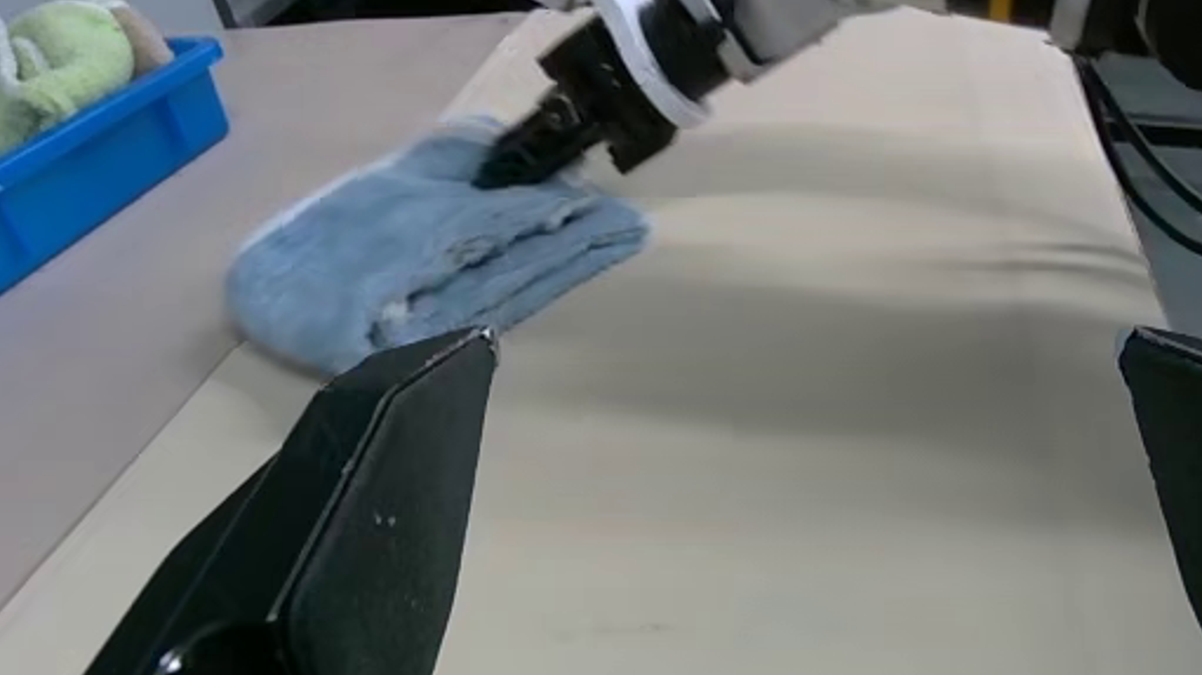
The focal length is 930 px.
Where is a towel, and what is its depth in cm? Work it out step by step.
Pixel: (401, 252)
Opposite edges: (252, 337), (576, 181)
Apparent size = √((576 − 252)² + (337 − 181)²) = 360 px
Actual size ≈ 16.0 cm
Depth = focal length × actual size / apparent size = 930 × 16.0 / 360 = 41.3 cm
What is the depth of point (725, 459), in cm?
31.4
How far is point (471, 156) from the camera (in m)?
0.460
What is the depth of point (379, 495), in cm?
7.1
